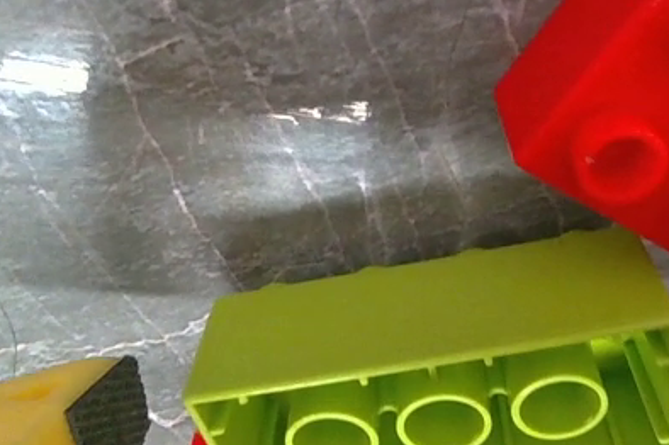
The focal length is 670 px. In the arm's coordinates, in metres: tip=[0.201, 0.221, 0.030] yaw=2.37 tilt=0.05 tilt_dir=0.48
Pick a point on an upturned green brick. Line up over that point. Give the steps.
Upturned green brick: pixel (437, 364)
Going straight down, the gripper lands at: (412, 386)
Gap right in the image ≈ 0.003 m
Gap up in the image ≈ 0.011 m
Image right, in the arm's axes = (cos(yaw), sin(yaw)) = (cos(2.37), sin(2.37)) = (-0.717, 0.697)
Image up, in the arm's axes = (-sin(yaw), cos(yaw)) = (-0.697, -0.717)
Move = gap right × image right + gap up × image up = 0.003 × (-0.717, 0.697) + 0.011 × (-0.697, -0.717) = (-0.010, -0.006) m
Target = tip + move = (0.201, 0.221) + (-0.010, -0.006) = (0.191, 0.215) m
Length of the move = √((-0.010)² + (-0.006)²) = 0.012 m
Lined up already (within 0.02 m)? 0.012 < 0.02, so yes
